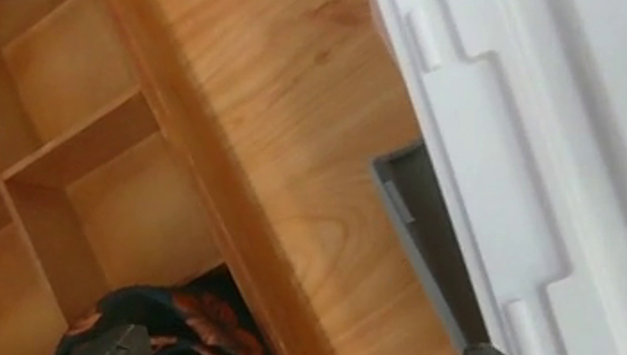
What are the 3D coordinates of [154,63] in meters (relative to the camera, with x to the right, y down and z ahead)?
(-0.071, -0.050, 0.349)

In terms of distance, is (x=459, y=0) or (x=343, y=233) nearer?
(x=459, y=0)

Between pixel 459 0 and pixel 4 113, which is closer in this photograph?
pixel 459 0

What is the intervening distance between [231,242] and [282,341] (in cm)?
4.6

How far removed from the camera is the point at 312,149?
364 mm

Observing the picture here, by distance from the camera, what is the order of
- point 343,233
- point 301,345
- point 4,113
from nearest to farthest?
point 301,345 → point 343,233 → point 4,113

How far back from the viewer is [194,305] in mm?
292

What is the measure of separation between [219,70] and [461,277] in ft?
0.69

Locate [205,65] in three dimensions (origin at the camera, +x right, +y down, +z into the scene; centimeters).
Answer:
(-5.3, -5.4, 38.4)

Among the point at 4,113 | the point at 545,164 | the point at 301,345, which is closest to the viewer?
the point at 545,164

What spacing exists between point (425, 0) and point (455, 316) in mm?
81

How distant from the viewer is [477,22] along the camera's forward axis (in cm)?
19.1

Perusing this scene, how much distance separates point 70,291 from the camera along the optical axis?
353mm

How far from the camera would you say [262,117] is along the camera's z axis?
373 mm

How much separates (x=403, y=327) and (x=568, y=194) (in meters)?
0.17

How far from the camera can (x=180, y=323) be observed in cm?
29.6

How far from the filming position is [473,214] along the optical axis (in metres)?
0.19

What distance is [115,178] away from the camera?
38.9 cm

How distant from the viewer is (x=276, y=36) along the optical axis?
0.38 metres

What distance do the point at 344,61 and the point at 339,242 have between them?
8.3cm

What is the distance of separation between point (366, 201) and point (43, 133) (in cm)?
17.4

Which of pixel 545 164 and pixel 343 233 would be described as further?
pixel 343 233

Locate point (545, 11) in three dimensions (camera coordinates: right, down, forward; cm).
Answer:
(5.4, -3.8, 18.6)
